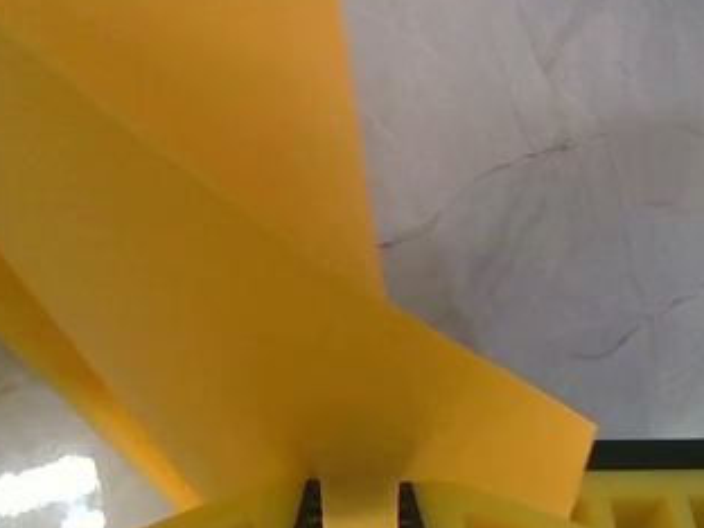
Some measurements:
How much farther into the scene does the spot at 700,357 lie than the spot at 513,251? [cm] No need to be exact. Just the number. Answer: 6
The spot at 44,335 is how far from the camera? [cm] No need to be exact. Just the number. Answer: 10
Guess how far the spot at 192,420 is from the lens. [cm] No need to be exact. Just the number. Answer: 10
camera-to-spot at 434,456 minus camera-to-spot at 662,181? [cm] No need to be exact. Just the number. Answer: -9
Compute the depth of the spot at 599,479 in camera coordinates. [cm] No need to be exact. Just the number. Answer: 13
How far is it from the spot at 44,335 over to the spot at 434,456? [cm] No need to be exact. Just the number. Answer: 5
